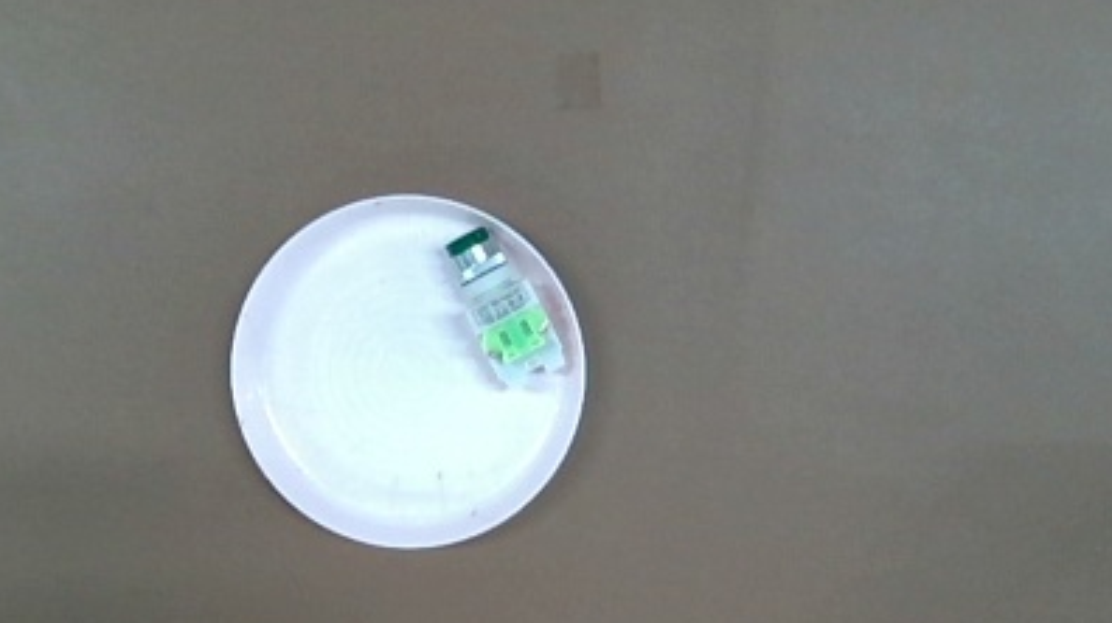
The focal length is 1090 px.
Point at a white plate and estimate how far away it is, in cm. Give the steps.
Pixel: (374, 416)
Edge pixels: (231, 371), (582, 371)
Apparent span = 582 − 231 = 351 px
Physical span ≈ 18.4 cm
Distance from the camera = focal length × physical span / apparent span = 1090 × 18.4 / 351 = 57.1 cm
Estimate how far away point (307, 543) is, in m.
0.592
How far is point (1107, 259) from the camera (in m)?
0.571
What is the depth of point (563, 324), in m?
0.565
